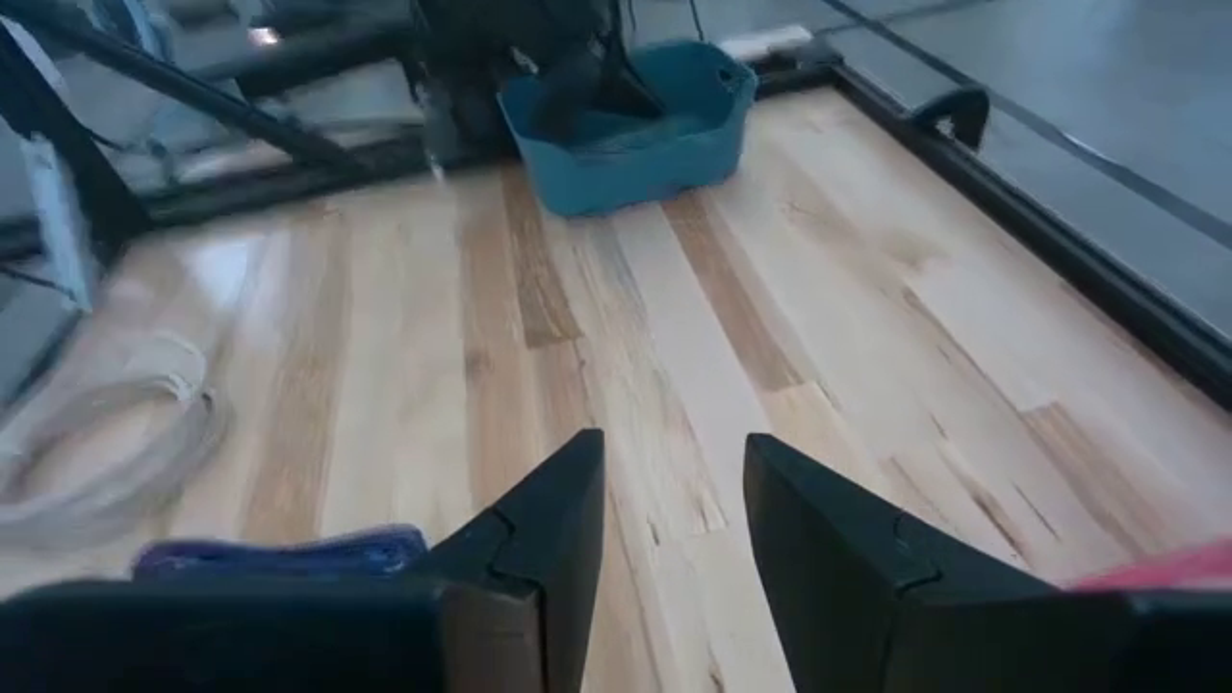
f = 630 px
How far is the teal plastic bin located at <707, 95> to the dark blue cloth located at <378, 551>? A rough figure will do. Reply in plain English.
About 480 millimetres, straight-line.
